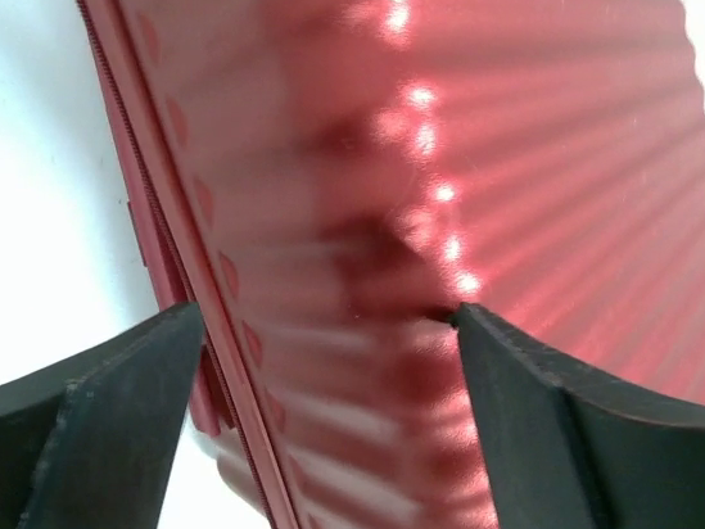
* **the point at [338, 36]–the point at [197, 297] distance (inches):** 4.9
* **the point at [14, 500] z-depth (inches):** 2.6
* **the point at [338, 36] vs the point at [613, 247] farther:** point at [613, 247]
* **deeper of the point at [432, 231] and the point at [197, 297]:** point at [197, 297]
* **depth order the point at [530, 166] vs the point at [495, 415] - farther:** point at [530, 166]
